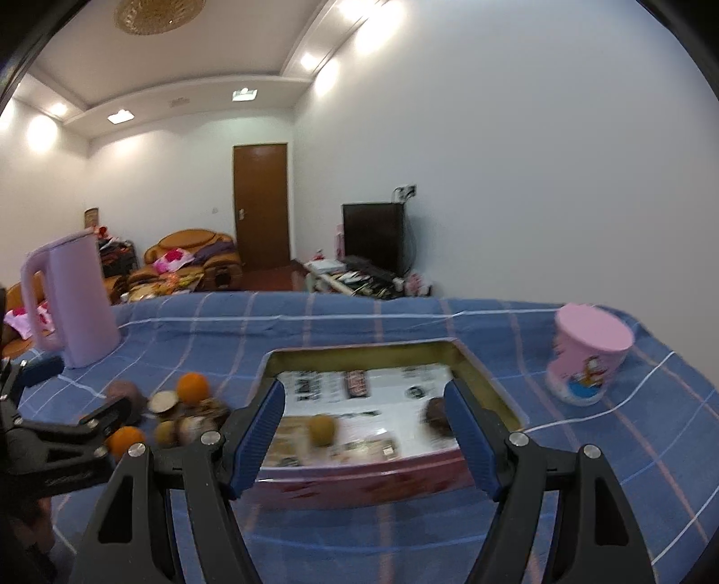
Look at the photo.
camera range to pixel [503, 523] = 41 millimetres
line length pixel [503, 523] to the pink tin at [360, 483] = 124 millimetres
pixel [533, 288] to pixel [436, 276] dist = 614 millimetres
